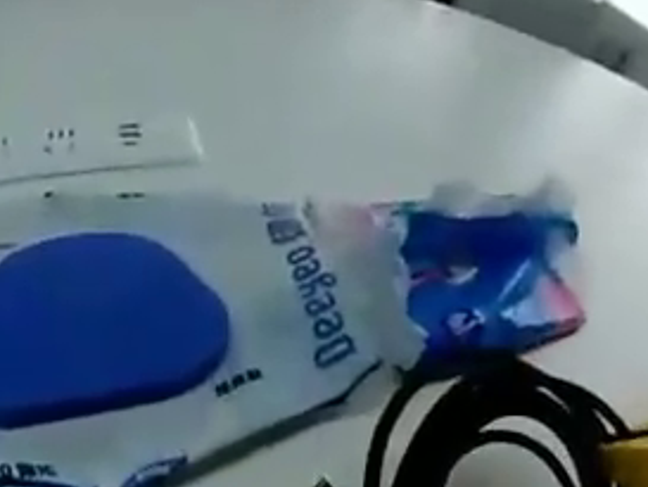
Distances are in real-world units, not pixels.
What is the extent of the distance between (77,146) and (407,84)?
290 millimetres

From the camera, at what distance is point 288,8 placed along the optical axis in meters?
0.548

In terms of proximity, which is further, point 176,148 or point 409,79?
point 409,79

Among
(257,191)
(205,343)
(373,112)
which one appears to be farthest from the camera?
(373,112)

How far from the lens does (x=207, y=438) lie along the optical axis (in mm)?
164

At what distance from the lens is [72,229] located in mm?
215

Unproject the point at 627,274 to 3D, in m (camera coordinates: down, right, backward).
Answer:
(0.016, 0.213, -0.310)

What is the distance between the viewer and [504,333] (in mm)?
215

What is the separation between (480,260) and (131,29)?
0.389 meters

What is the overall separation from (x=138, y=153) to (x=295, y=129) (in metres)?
0.106

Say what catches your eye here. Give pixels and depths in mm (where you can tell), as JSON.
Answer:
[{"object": "mouse packet", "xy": [89, 338], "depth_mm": 173}, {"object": "looped black cable", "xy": [492, 469]}]

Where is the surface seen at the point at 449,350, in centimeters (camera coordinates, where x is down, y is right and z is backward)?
(4.4, 5.2, -20.1)

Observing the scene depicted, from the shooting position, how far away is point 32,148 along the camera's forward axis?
0.269 m

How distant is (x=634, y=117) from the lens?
0.657 metres

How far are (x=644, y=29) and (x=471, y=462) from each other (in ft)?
8.844

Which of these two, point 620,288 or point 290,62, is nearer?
point 620,288

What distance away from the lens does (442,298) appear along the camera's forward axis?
0.212 metres

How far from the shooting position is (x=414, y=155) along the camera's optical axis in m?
0.345
